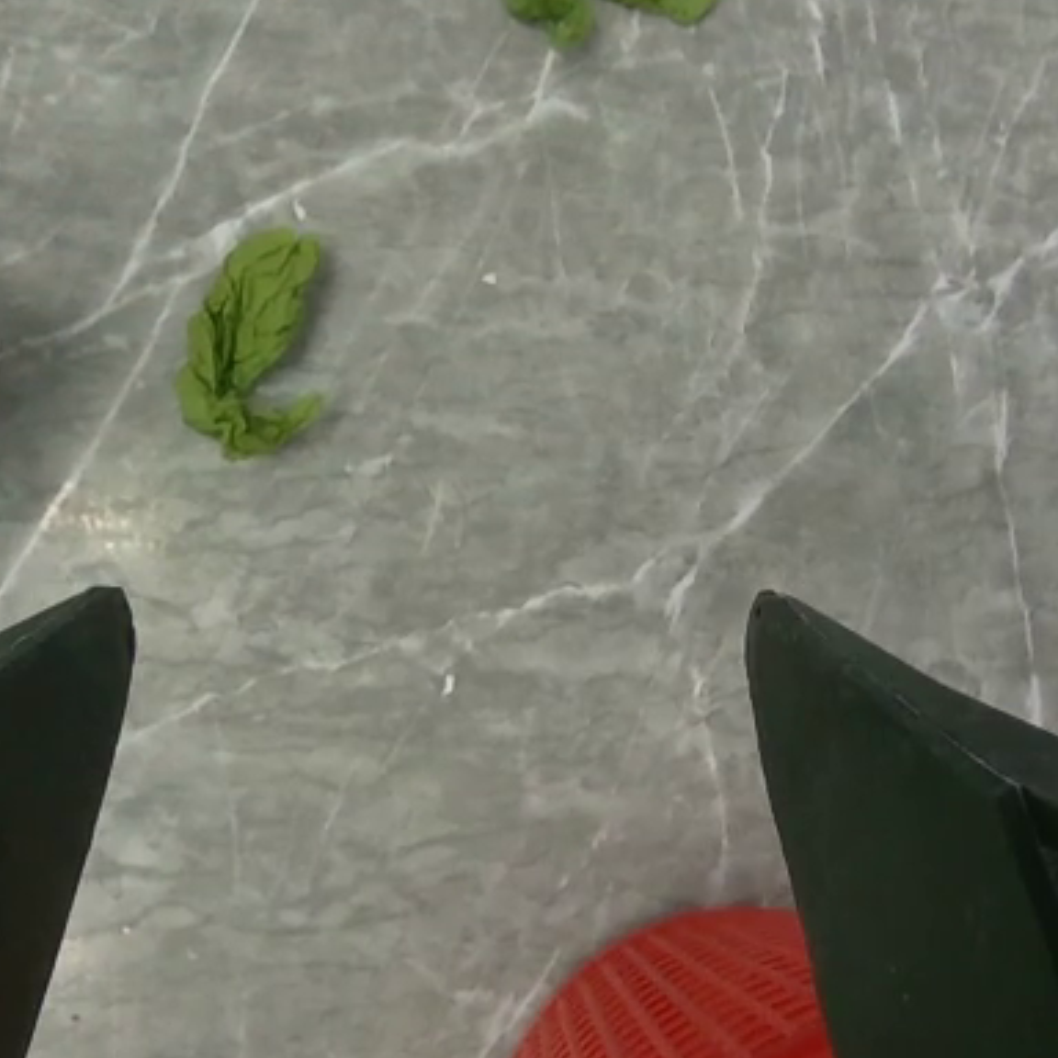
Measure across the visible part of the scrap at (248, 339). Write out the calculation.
Real size ~ 8.2 cm
Edge pixels: (246, 456), (250, 235)
Size in the image = sqrt((250 - 246)**2 + (456 - 235)**2) = 221 px
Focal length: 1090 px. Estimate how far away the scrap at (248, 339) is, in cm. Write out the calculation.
Depth = focal length * real size / size in the image = 1090 * 8.2 / 221 = 40.4 cm
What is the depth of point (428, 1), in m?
0.431
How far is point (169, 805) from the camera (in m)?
0.376
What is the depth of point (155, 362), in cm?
40.0
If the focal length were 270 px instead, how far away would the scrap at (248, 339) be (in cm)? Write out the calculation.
Depth = focal length * real size / size in the image = 270 * 8.2 / 221 = 10.0 cm
